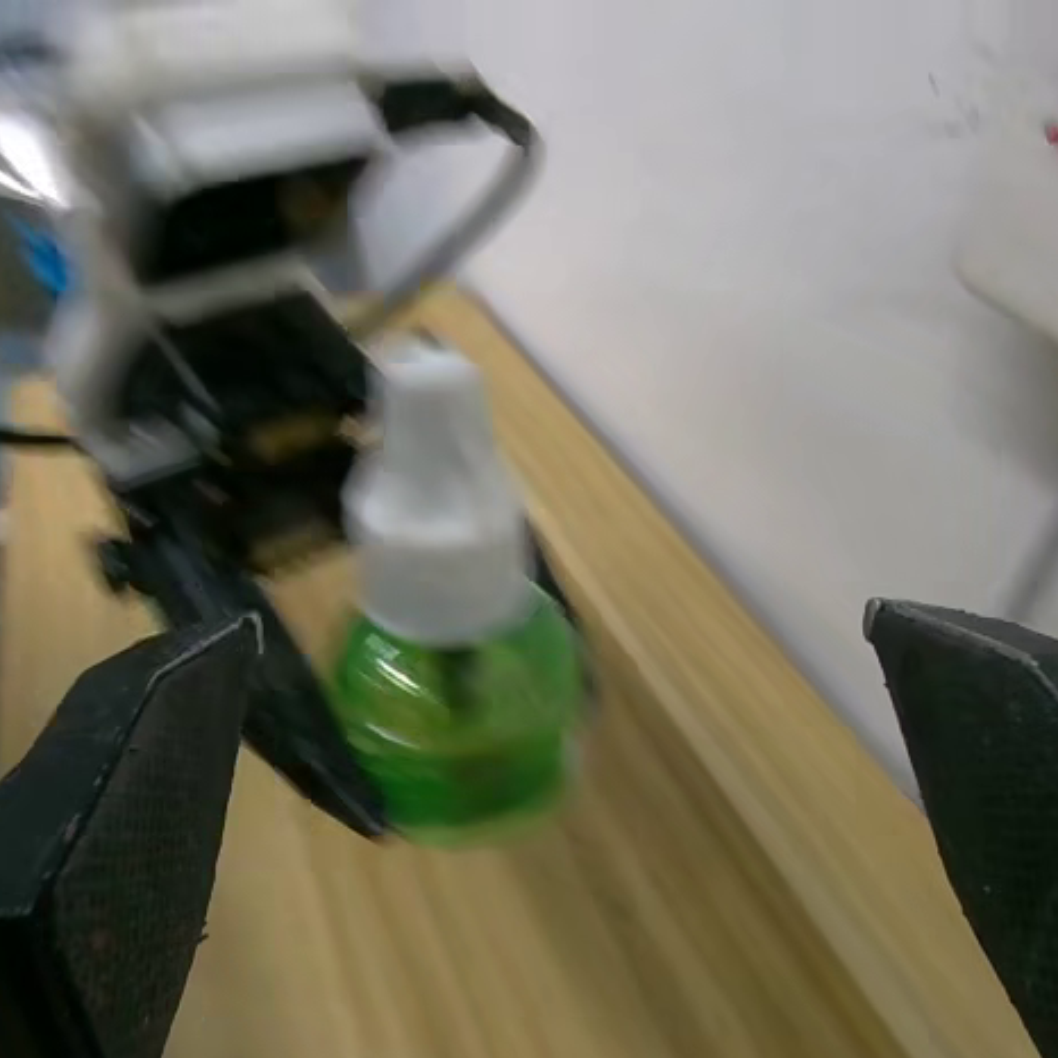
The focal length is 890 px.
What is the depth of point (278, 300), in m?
0.182
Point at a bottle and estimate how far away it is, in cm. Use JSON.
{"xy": [459, 682], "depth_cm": 14.4}
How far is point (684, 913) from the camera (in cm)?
26.6
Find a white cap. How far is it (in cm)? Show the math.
Pixel: (434, 509)
Opposite edges: (401, 344), (459, 643)
Size in pixels = sqrt((459 - 401)**2 + (643 - 344)**2) = 305 px
Real size ~ 4.8 cm
Depth = focal length * real size / size in pixels = 890 * 4.8 / 305 = 14.0 cm
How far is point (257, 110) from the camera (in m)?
0.131
